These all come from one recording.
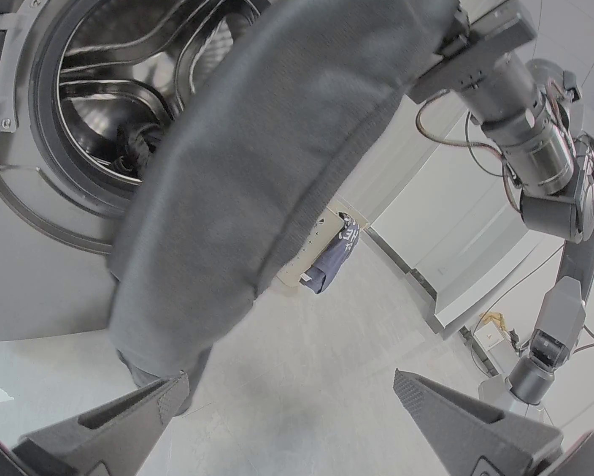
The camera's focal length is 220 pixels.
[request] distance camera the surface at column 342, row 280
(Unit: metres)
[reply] Around 1.23 m.
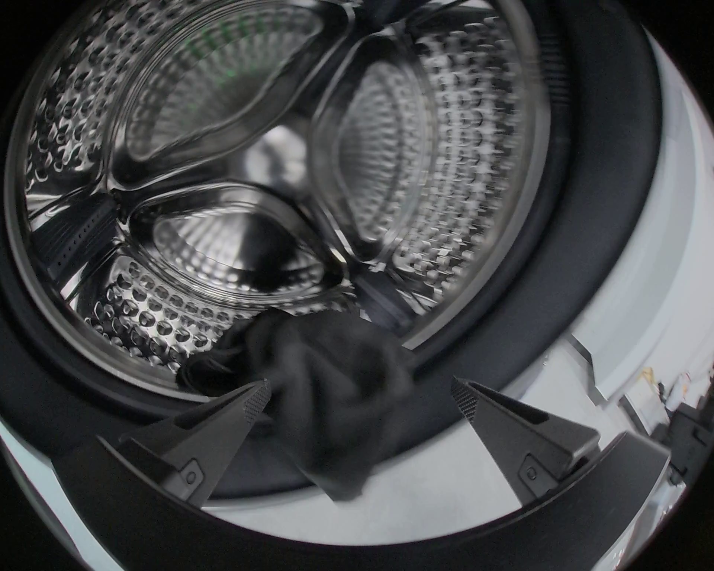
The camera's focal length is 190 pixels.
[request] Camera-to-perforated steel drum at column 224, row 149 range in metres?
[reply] Around 0.17 m.
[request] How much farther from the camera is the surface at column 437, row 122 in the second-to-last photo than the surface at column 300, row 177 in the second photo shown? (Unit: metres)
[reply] 1.50 m.
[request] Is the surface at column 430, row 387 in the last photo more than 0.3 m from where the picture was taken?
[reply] No.
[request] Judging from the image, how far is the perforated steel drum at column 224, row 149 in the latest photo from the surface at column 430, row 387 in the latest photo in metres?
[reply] Around 0.32 m.
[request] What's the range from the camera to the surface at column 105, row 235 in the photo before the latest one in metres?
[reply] Around 0.24 m.
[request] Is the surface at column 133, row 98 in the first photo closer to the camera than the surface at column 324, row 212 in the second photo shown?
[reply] No.
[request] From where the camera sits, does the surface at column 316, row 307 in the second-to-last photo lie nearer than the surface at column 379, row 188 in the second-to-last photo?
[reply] Yes.
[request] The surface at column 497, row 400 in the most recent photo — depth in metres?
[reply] Around 0.06 m.
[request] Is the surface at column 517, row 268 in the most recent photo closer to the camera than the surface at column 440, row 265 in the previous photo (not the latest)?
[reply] Yes.
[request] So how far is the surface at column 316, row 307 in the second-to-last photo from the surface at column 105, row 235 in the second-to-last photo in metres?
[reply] Around 0.78 m.
